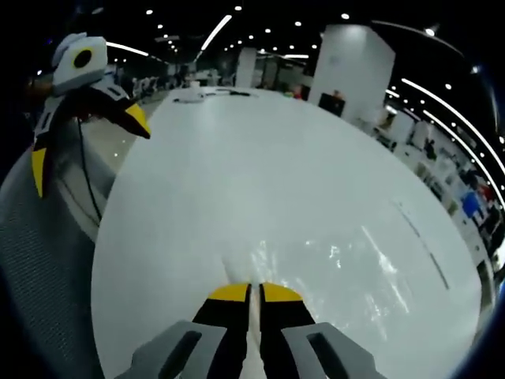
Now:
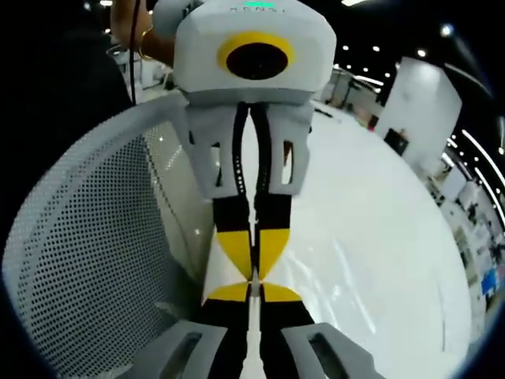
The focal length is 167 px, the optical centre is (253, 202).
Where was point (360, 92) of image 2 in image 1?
[293, 70]
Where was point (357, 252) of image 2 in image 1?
[255, 204]
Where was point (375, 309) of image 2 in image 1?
[300, 268]
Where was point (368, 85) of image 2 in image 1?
[296, 61]
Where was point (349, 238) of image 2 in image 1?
[243, 192]
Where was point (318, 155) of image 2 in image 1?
[218, 128]
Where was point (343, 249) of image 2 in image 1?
[233, 204]
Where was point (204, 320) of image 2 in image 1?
on the gripper
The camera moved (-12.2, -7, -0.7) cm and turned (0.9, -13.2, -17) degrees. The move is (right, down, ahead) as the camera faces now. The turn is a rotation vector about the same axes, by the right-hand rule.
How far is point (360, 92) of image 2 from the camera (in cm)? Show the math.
Same point in image 1: (293, 70)
Lens distortion: too large to triangulate
Depth ≈ 331.6 cm
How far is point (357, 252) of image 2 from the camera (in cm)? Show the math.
Same point in image 1: (255, 204)
Lens distortion: too large to triangulate
Depth ≈ 23.7 cm
